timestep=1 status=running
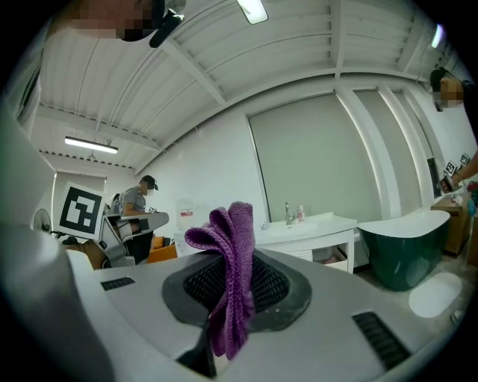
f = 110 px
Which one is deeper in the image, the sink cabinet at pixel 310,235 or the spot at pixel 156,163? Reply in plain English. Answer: I think the spot at pixel 156,163.
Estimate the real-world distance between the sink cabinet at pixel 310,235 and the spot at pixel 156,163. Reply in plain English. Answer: Best guess: 338 centimetres.
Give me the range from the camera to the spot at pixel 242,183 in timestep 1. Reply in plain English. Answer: Its depth is about 149 centimetres.
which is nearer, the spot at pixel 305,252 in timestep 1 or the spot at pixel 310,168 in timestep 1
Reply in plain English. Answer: It looks like the spot at pixel 305,252 in timestep 1 is nearer.
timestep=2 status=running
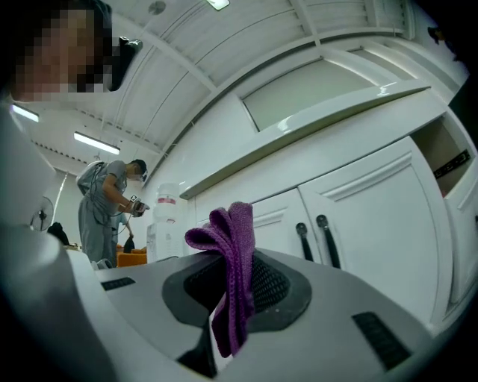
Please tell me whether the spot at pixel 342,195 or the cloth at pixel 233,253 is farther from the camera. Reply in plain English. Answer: The spot at pixel 342,195 is further.
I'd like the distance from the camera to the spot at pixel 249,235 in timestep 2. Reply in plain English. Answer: It's roughly 9 centimetres from the lens.
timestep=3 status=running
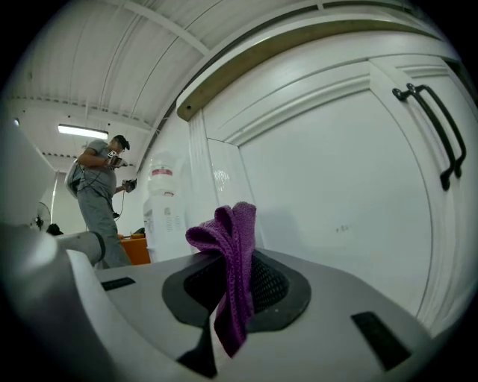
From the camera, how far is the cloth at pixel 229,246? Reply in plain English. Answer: The cloth at pixel 229,246 sits about 9 centimetres away.
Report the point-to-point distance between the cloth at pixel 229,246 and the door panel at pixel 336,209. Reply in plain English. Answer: 10 centimetres
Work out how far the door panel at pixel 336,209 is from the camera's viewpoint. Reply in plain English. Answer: Around 8 centimetres.
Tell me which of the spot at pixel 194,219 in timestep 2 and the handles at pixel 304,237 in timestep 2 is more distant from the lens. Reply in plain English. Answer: That would be the spot at pixel 194,219 in timestep 2.
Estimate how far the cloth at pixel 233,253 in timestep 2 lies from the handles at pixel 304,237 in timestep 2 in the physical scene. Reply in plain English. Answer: Around 13 centimetres, point to point.
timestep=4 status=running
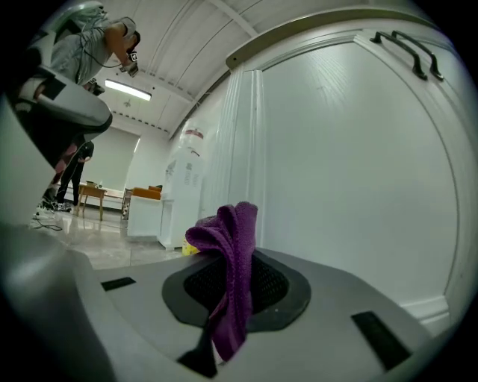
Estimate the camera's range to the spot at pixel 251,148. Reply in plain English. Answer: Roughly 80 centimetres from the viewpoint.
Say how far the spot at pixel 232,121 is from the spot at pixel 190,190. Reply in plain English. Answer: It's about 79 centimetres.
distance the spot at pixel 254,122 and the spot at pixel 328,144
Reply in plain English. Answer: It comes to 63 centimetres.
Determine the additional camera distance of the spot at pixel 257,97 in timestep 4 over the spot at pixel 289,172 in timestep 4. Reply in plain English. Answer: Roughly 33 centimetres.
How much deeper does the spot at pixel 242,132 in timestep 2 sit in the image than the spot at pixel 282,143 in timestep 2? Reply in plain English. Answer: Roughly 84 centimetres.
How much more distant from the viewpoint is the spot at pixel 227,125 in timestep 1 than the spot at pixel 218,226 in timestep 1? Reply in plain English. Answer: Approximately 158 centimetres.
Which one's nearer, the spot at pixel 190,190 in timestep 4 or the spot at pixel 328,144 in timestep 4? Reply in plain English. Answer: Should be the spot at pixel 328,144 in timestep 4.
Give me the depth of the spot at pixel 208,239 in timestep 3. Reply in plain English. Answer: I'd estimate 9 centimetres.
